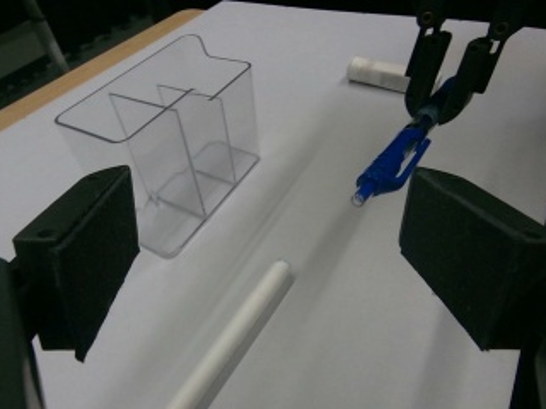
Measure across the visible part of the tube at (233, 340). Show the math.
Real size ~ 1.8 cm
Edges: (222, 332), (247, 351)
Apparent size = sqrt((247 - 222)**2 + (351 - 332)**2) = 31 px
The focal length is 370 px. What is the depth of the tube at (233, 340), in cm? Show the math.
Distance from the camera = focal length * real size / apparent size = 370 * 1.8 / 31 = 21.5 cm
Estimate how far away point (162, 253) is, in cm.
26.6
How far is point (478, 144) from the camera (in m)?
0.31
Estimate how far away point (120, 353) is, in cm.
21.9
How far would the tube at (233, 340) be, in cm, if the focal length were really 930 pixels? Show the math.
Distance from the camera = focal length * real size / apparent size = 930 * 1.8 / 31 = 54.0 cm
